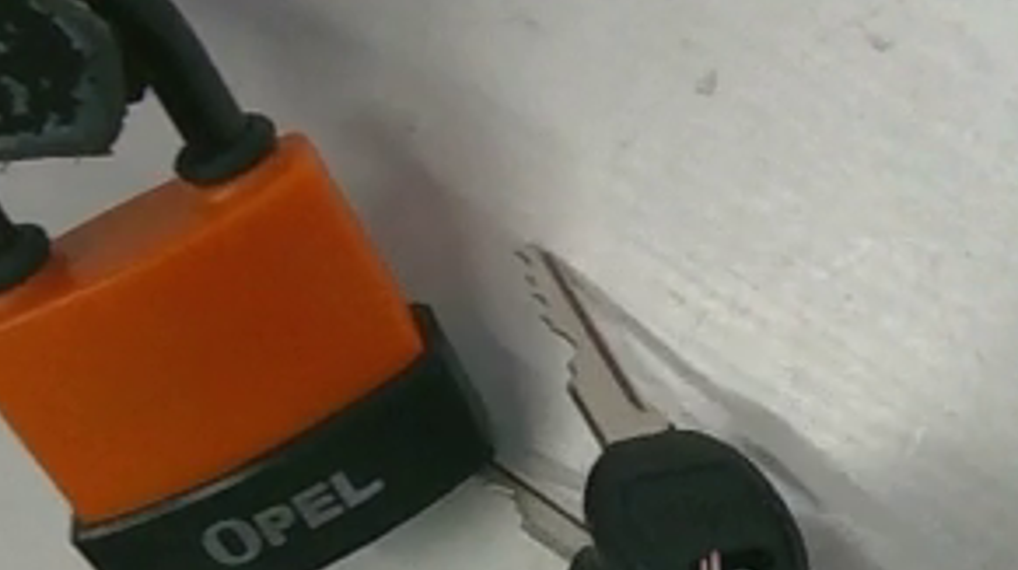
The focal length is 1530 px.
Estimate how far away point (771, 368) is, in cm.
17.3
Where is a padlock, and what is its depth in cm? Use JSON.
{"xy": [208, 361], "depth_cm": 15.9}
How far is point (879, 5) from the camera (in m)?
0.161
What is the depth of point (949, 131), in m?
0.160
